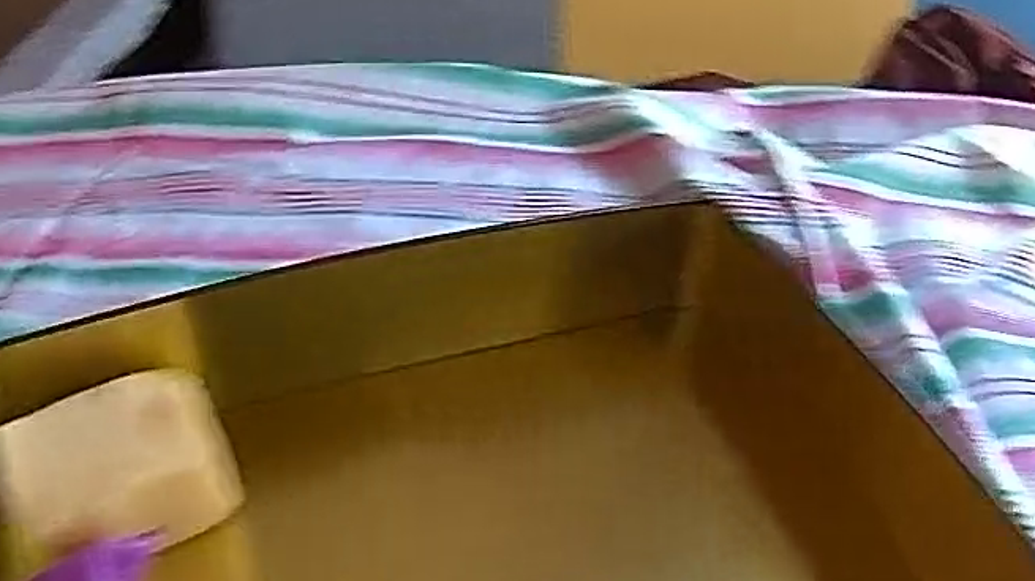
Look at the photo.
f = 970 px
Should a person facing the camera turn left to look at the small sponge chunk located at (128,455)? no
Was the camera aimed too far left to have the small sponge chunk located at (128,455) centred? no
